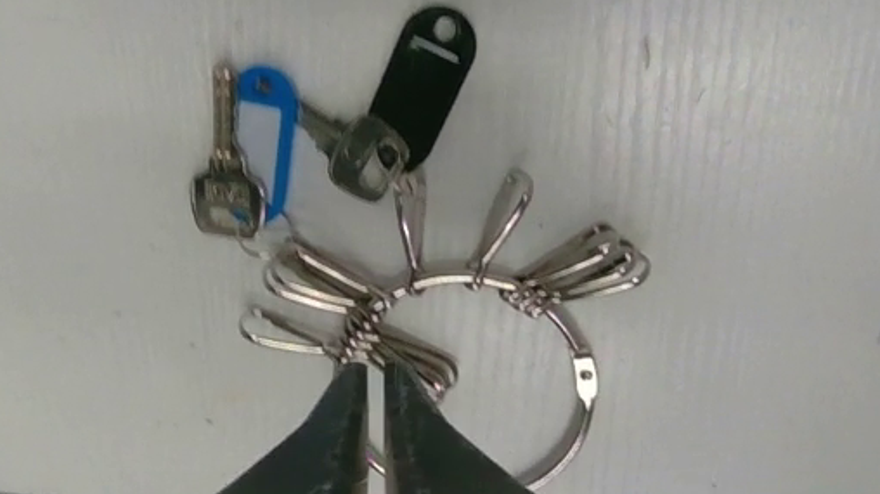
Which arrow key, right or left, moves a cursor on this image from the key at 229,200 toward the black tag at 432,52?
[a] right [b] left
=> [a] right
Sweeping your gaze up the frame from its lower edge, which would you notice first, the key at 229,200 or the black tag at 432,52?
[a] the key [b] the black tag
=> [a] the key
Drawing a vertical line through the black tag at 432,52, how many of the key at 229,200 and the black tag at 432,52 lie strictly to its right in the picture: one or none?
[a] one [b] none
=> [b] none
